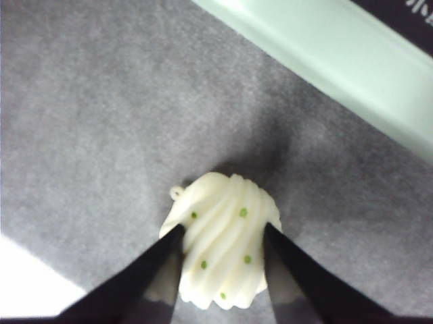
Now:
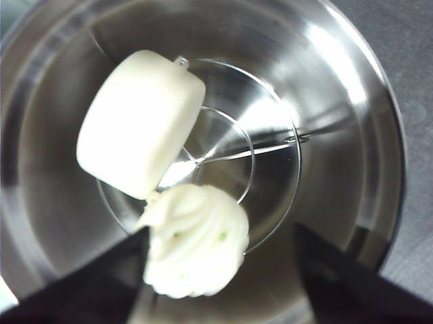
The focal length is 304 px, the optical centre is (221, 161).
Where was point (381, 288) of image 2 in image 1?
on the gripper
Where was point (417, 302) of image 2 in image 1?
on the gripper
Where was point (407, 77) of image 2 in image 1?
out of view
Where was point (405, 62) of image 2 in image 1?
out of view
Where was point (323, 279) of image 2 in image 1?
on the gripper
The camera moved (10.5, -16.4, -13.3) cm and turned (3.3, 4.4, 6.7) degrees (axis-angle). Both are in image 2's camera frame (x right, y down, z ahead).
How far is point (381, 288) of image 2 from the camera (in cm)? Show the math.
In image 1: it moves with the camera, so can't triangulate
Depth by eye: about 7.5 cm
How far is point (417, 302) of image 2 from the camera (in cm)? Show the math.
In image 1: it moves with the camera, so can't triangulate
Depth by eye: about 6.9 cm
